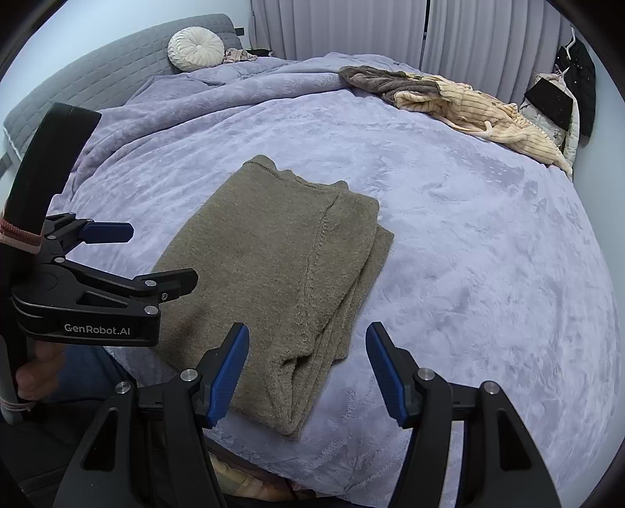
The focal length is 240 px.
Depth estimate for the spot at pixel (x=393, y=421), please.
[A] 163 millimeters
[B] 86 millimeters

[A] 163 millimeters

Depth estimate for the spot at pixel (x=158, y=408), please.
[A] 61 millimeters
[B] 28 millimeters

[A] 61 millimeters

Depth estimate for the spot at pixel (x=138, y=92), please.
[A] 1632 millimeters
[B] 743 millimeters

[B] 743 millimeters

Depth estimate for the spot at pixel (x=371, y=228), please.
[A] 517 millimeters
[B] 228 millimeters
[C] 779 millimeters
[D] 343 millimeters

[B] 228 millimeters

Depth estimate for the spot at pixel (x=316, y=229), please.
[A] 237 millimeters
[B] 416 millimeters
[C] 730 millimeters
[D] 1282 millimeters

[A] 237 millimeters

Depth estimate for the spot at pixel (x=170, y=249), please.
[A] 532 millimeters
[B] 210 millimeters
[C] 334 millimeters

[B] 210 millimeters

